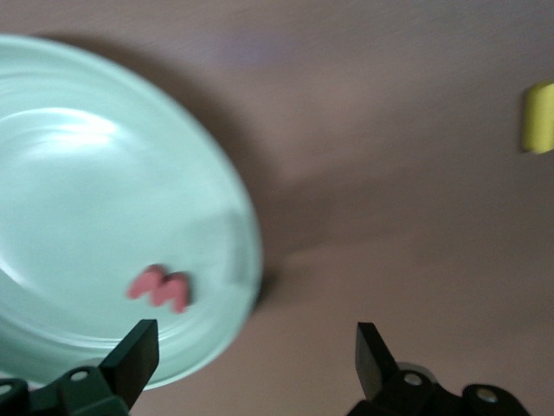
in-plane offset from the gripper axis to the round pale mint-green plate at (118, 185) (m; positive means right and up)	-0.074, 0.075
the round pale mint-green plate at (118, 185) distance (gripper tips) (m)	0.106
